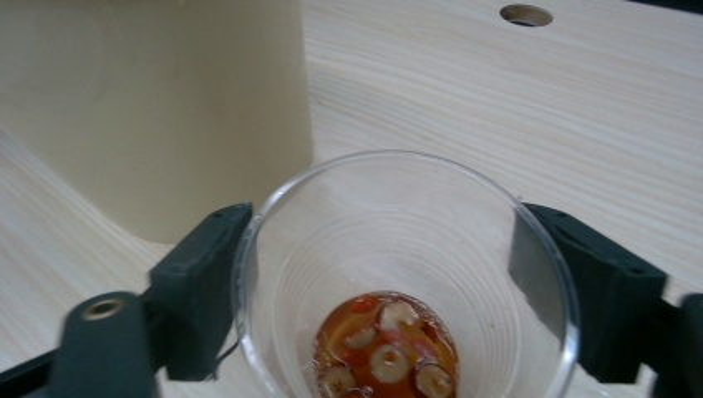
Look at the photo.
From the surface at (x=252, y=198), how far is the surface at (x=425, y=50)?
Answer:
Close to 21.2 cm.
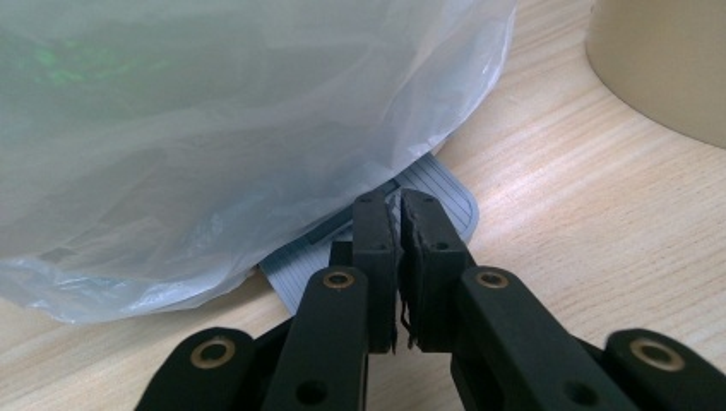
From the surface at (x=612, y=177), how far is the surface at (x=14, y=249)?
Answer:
Close to 16.4 cm.
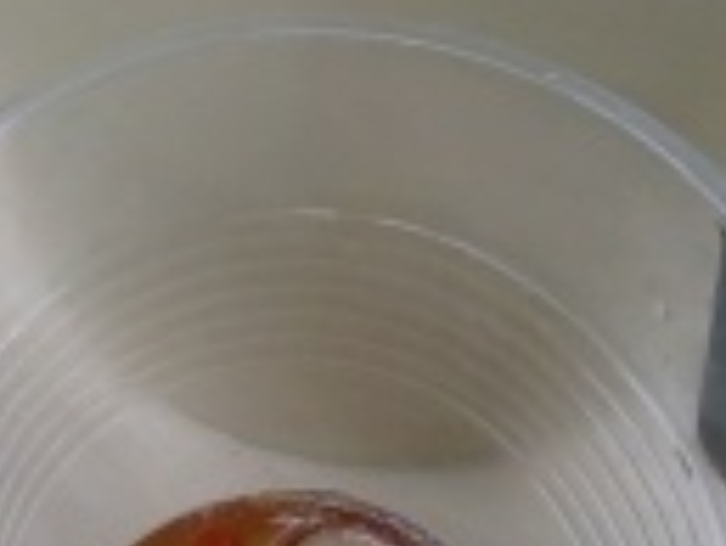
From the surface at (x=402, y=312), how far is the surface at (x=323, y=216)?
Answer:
Close to 1.6 cm.
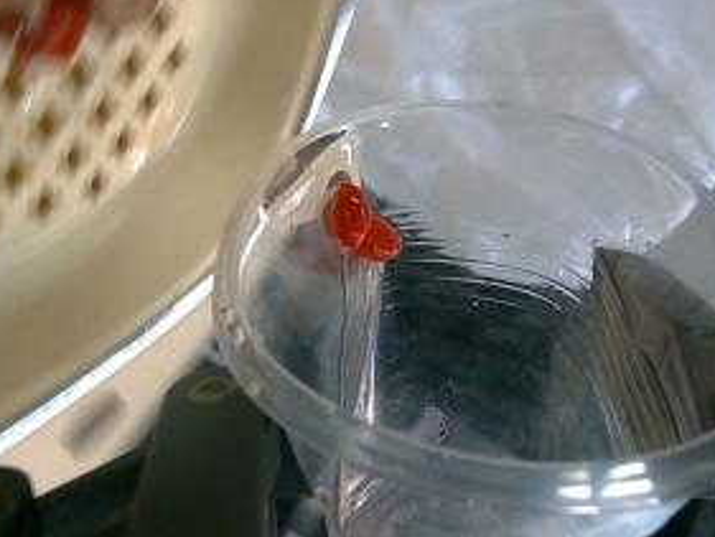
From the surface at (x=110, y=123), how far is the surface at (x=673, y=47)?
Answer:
Close to 16.5 cm.
